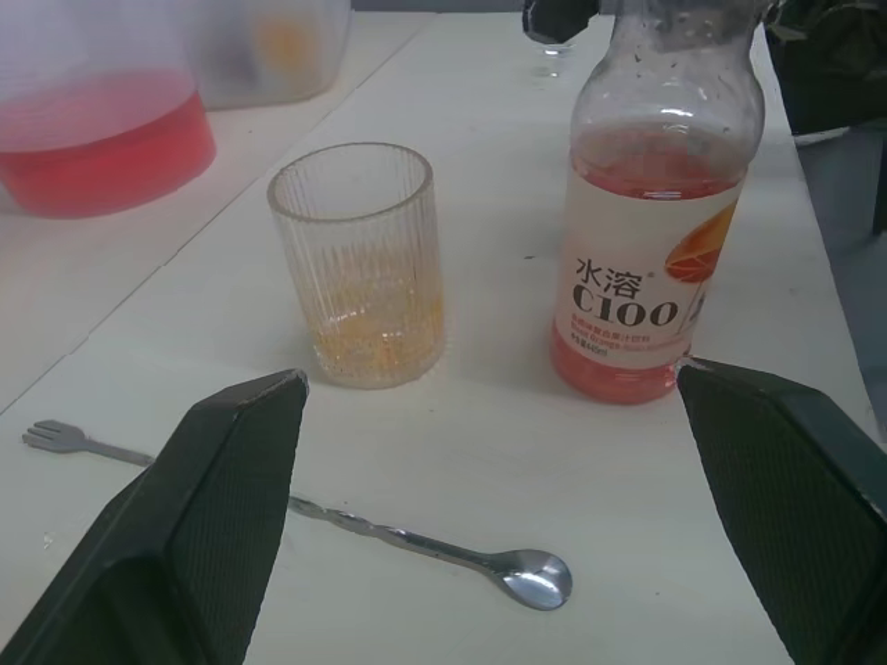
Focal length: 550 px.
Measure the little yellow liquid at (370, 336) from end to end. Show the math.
Actual span ≈ 6.5 cm
Opposite edges: (313, 336), (444, 336)
Apparent span = 444 - 313 = 131 px
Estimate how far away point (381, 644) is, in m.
0.189
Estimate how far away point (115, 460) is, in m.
0.260
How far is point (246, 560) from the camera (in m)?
0.071
